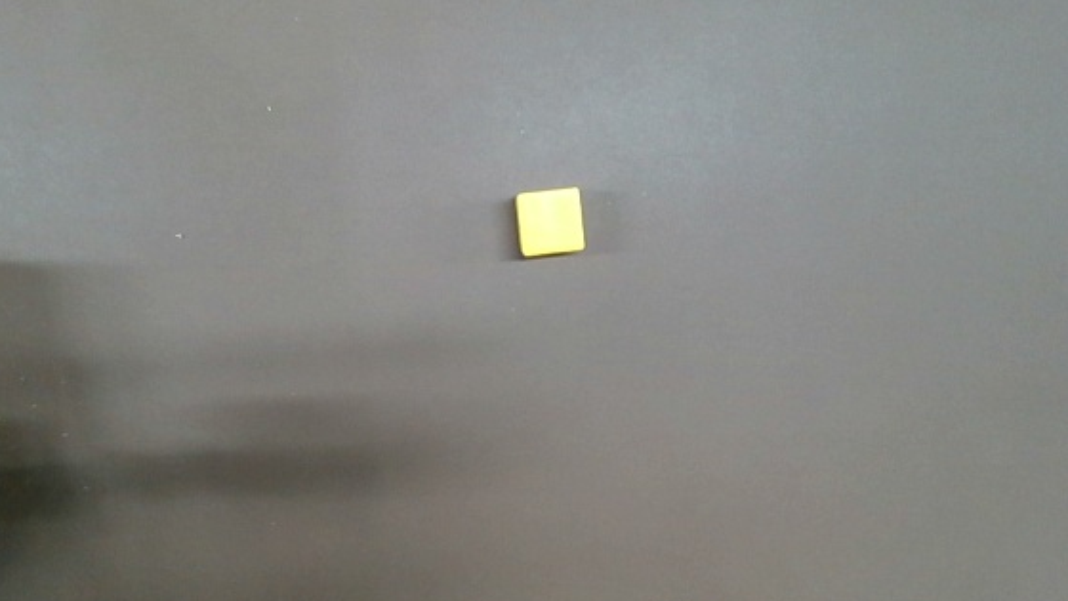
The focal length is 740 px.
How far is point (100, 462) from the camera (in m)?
0.688
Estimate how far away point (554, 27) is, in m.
0.608
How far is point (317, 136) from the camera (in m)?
0.629
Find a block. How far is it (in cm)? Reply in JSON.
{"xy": [552, 224], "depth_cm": 59.8}
